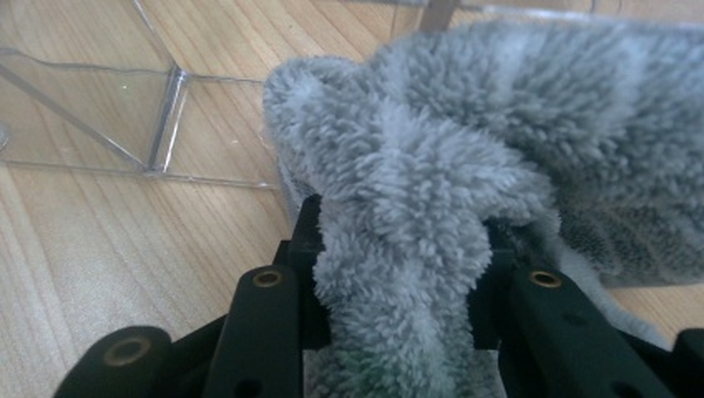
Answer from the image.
true distance the fluffy grey cloth at (465, 166) to point (402, 160) - 1.2 centimeters
the fluffy grey cloth at (465, 166) depth from viewpoint - 7.0 centimeters
nearer of point (427, 242) and point (95, 29) - point (427, 242)
deeper of point (565, 78) and point (27, 95) - point (27, 95)
estimated depth of point (402, 160) - 7.1 centimeters
